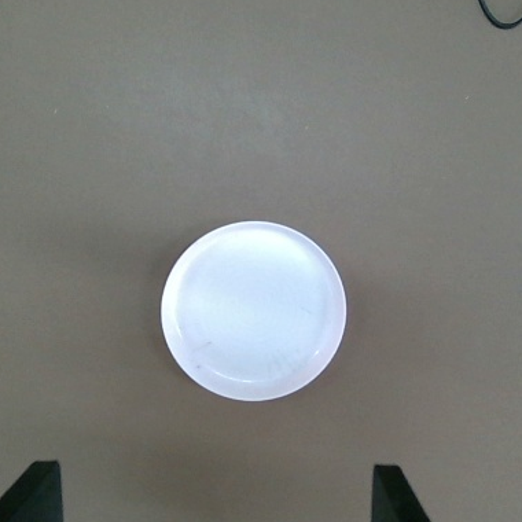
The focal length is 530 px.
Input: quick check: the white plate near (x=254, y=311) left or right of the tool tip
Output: right
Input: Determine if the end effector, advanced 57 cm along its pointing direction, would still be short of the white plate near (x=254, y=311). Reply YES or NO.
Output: NO
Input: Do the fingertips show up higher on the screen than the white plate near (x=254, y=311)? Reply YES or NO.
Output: NO
